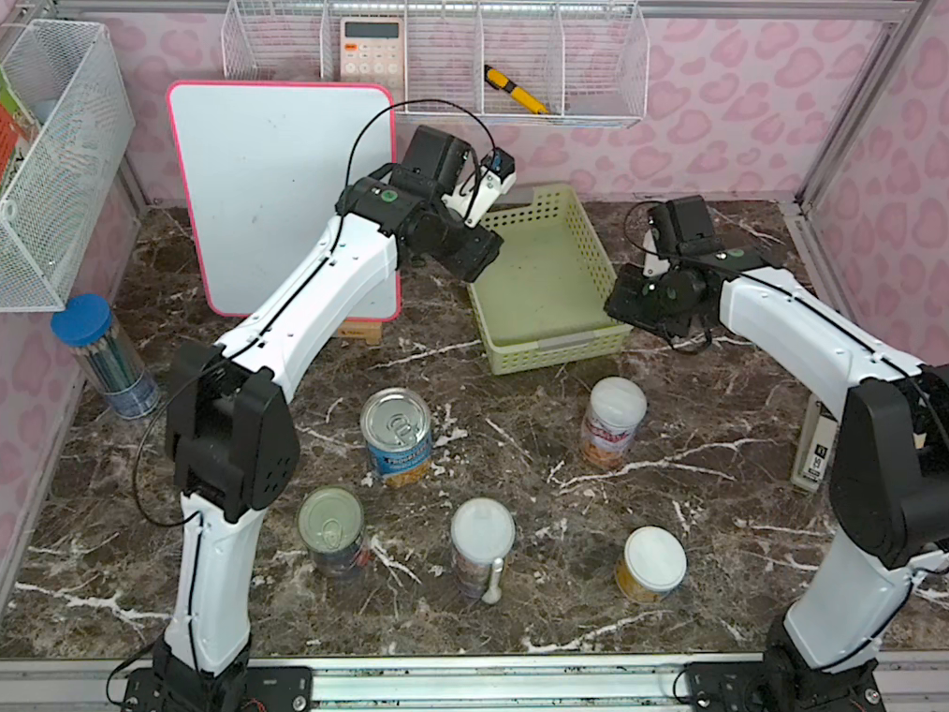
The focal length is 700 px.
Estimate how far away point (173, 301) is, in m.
1.11
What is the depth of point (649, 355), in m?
1.04
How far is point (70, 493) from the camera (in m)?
0.91
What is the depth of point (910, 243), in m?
1.03
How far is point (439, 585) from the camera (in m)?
0.83
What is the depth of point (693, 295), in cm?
69.5
